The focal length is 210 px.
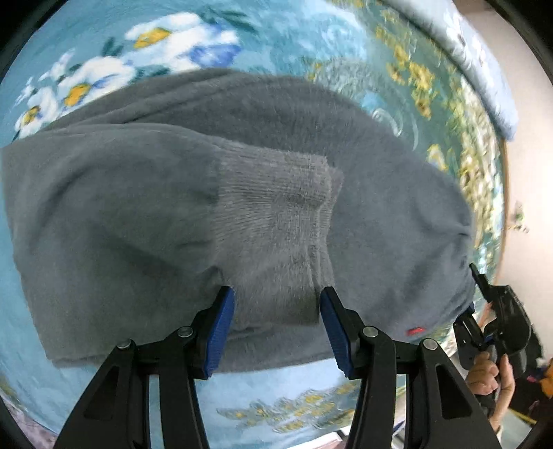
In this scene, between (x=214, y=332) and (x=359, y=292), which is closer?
(x=214, y=332)

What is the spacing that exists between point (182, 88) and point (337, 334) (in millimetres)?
187

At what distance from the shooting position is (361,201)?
0.158 m

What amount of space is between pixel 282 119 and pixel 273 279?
113 millimetres

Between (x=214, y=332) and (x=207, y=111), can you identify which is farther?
(x=207, y=111)

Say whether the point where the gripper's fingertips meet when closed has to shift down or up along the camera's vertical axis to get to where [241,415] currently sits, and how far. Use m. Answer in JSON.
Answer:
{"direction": "down", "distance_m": 0.143}

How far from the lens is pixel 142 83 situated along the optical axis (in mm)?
113

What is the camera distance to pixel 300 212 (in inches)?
5.19

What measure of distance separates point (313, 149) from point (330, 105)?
0.049m

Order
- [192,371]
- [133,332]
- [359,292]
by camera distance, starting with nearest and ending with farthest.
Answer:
[192,371] < [133,332] < [359,292]

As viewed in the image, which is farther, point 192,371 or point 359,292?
point 359,292

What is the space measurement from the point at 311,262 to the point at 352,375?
78 millimetres

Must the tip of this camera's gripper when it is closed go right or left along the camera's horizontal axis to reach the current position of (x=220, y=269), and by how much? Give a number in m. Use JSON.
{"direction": "left", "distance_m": 0.034}

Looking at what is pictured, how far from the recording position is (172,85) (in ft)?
0.396

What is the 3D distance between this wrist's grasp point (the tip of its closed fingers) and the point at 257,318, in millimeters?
23

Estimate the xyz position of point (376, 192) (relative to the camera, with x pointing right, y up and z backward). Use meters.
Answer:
(0.085, 0.036, -0.162)

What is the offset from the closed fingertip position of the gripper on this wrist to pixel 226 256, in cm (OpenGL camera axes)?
(-3.0, 2.2, 0.3)

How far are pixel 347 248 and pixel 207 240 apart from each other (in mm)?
101

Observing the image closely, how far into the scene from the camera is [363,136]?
157mm

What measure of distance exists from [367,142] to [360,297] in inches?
5.16

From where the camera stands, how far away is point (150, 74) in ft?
0.377

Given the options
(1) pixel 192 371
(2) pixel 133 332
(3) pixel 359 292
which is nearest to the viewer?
(1) pixel 192 371

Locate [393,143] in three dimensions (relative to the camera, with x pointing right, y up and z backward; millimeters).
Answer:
(116, 91, -170)

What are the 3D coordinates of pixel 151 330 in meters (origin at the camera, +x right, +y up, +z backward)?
(-0.084, -0.065, -0.117)

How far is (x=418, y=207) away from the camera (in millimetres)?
174

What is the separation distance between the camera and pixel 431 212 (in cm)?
17.7

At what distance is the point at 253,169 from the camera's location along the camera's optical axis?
0.125 metres
